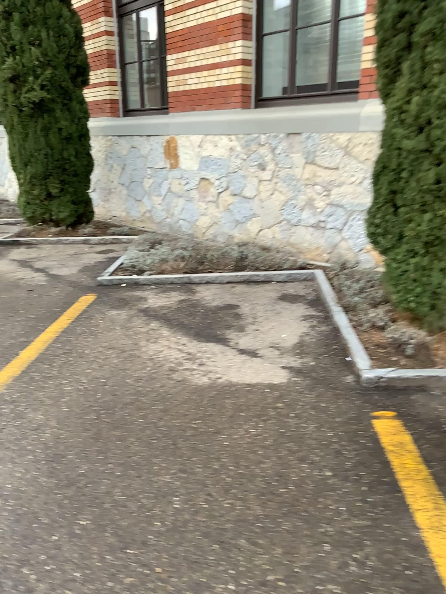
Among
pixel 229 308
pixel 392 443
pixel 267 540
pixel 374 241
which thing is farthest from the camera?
pixel 229 308

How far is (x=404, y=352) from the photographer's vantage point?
3.04m

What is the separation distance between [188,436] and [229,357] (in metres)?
0.95

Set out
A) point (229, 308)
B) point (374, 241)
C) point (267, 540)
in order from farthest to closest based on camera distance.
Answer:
1. point (229, 308)
2. point (374, 241)
3. point (267, 540)

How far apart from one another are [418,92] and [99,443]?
2.54 meters

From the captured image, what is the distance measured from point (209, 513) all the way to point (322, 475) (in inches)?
20.9

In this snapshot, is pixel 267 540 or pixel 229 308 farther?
pixel 229 308

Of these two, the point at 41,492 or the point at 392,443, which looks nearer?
the point at 41,492

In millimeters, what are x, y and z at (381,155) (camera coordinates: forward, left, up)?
(3076, -994, 846)

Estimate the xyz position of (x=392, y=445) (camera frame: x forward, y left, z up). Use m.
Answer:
(2.32, -0.80, -0.73)

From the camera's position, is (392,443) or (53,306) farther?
(53,306)

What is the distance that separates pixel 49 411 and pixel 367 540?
5.93 feet

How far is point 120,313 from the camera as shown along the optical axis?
14.1ft

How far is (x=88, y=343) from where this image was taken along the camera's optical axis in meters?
3.69

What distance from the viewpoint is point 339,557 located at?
5.68 ft

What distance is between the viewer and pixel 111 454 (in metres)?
2.35

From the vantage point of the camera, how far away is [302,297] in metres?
4.50

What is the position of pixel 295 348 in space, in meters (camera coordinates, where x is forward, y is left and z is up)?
(3.44, -0.51, -0.40)

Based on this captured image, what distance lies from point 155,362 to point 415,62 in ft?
7.86

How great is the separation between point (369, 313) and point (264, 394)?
1164 mm

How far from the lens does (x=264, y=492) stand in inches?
81.2

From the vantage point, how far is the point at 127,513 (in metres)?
1.98

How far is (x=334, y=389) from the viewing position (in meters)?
2.86
